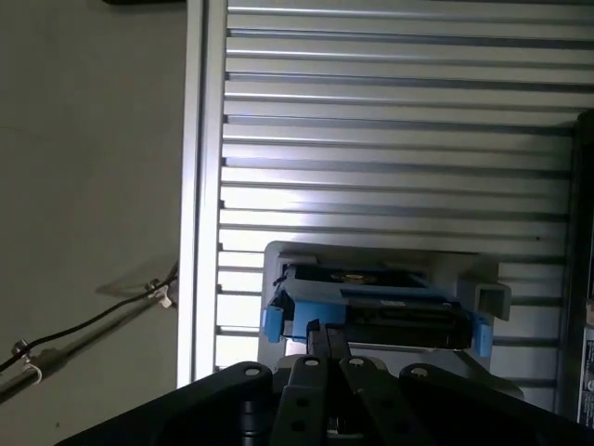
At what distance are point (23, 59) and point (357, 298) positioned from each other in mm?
1333

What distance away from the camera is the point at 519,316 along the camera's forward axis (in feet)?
1.116

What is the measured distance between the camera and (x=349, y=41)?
0.336 metres

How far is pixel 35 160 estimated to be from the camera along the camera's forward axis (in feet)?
3.564

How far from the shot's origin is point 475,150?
13.22 inches

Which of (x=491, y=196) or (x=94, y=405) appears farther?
(x=94, y=405)

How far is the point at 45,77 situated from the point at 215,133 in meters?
1.062

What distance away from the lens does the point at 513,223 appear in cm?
33.8

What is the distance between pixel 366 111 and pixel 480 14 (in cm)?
13.7

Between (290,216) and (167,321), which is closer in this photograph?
(290,216)

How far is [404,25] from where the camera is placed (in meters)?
0.334

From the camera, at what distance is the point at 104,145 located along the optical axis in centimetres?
107.7

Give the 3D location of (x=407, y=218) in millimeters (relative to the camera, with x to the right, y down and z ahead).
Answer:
(103, -9, 339)

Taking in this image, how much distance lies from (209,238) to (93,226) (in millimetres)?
905

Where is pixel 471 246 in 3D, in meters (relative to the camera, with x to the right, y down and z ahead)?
(0.162, 0.017, 0.339)

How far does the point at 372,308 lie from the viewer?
0.193 metres

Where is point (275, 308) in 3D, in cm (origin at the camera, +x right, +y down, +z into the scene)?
(-1.1, 4.1, 18.8)

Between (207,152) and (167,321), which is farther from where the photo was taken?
(167,321)

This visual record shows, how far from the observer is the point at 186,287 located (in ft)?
1.139

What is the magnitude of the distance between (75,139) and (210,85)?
945 millimetres

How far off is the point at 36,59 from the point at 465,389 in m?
1.392
